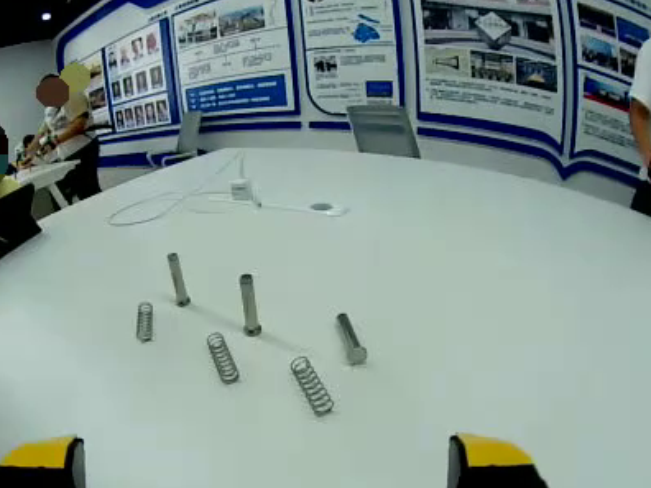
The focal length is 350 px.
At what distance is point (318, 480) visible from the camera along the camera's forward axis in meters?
0.172

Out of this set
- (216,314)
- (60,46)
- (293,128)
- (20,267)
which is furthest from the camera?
(60,46)

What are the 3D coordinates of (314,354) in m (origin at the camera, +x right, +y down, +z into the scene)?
(-0.008, 0.092, 0.280)

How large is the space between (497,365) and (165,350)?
29.6 centimetres

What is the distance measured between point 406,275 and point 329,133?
2.122 meters

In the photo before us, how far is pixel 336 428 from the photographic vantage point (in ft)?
0.690

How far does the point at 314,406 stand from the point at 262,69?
2588 mm

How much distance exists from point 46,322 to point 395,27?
2280 mm

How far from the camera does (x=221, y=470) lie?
6.83 inches

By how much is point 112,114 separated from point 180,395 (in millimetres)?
4024

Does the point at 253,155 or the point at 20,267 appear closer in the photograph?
the point at 20,267

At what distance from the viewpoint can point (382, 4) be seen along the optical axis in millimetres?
1811

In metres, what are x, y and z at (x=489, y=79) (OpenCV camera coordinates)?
(1.020, -0.999, 1.763)

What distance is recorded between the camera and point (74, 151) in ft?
6.331

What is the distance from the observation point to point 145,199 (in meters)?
0.731

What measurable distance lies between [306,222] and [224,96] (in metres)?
2.438

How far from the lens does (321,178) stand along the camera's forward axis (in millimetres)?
829

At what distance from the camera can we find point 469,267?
42.2 cm

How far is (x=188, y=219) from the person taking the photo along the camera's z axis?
59.4cm

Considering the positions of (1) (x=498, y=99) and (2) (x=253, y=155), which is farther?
(1) (x=498, y=99)

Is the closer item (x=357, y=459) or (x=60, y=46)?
(x=357, y=459)

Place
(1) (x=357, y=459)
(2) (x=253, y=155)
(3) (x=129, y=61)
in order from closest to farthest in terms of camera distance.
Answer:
(1) (x=357, y=459) < (2) (x=253, y=155) < (3) (x=129, y=61)

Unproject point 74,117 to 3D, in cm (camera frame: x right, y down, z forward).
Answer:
(-171.0, -96.5, 186.0)
